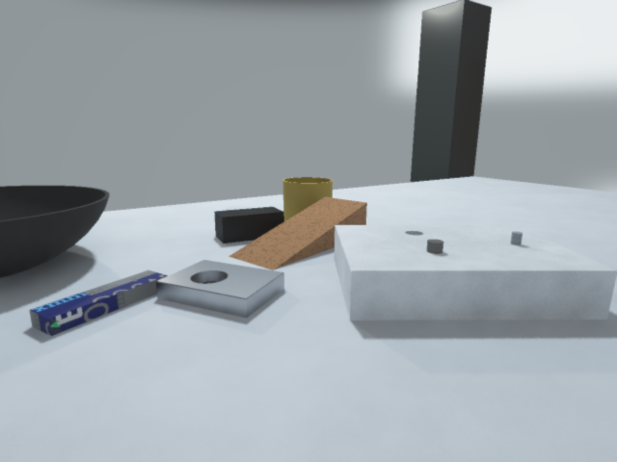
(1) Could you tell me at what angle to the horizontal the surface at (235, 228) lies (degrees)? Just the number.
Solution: 90
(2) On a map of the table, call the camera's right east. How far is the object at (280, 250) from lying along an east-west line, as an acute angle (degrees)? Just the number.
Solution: 50
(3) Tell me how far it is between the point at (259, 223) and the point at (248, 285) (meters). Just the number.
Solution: 0.145
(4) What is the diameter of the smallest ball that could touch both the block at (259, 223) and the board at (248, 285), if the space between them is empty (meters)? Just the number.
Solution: 0.080
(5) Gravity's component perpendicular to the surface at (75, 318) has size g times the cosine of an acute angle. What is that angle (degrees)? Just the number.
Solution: 90
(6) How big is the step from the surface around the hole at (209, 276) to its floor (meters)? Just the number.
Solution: 0.008
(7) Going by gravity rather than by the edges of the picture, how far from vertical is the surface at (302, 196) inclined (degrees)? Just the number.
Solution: 1
